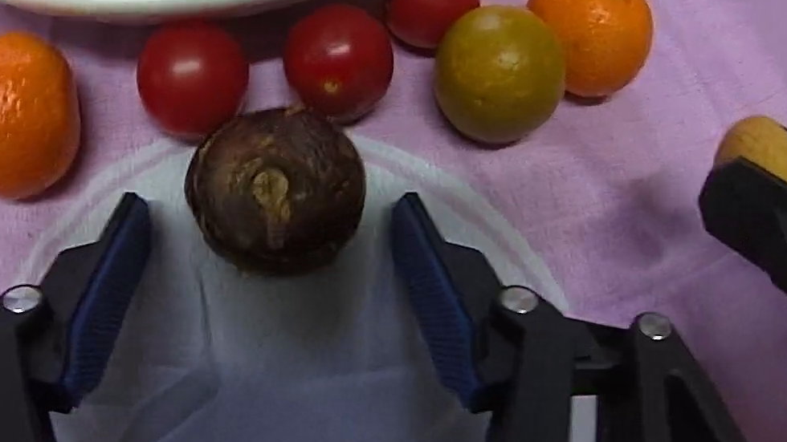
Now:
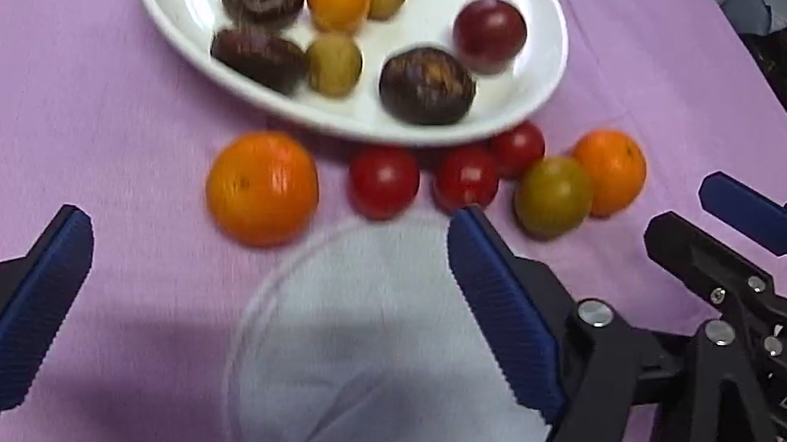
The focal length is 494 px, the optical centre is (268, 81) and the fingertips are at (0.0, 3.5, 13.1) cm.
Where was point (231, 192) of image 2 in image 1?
out of view
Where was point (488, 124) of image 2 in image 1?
out of view
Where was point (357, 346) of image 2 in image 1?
[162, 347]
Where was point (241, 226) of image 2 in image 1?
out of view
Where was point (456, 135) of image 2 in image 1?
out of view
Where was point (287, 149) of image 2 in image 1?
[24, 52]
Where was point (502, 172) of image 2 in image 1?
[405, 41]
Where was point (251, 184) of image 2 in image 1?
out of view
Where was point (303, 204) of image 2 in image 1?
[49, 129]
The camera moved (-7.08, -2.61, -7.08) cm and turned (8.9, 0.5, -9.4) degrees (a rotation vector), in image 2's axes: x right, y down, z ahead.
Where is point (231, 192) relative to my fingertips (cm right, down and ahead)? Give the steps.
In image 1: out of view, so can't triangulate
Depth by eye ~ 17.6 cm
Right of the camera = (x - centre x) * depth / focal length = (231 - 268) * 17.6 / 494 = -1.3 cm
Down from the camera = (y - centre y) * depth / focal length = (192 - 81) * 17.6 / 494 = 4.0 cm
From the fingertips = (right, down, depth) - fingertips = (-1.3, 4.0, 17.6) - (0.0, 3.5, 13.1) = (-1.3, 0.5, 4.5) cm
Would closing now pinch that exact spot? no
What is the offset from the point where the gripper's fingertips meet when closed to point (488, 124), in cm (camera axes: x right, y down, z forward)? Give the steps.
In image 1: out of view, so can't triangulate
Depth by eye ~ 19.3 cm
Right of the camera ~ 9.3 cm
Down from the camera ~ 1.8 cm
From the fingertips = (right, down, depth) - fingertips = (9.3, 1.8, 19.3) - (0.0, 3.5, 13.1) = (9.3, -1.7, 6.2) cm
Would closing now pinch that exact spot? no
